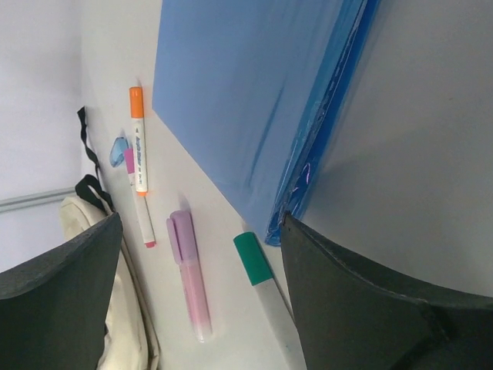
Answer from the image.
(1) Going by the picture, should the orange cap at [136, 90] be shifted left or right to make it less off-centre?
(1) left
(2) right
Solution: (2) right
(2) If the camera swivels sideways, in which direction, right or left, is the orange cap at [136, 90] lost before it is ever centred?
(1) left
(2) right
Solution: (2) right
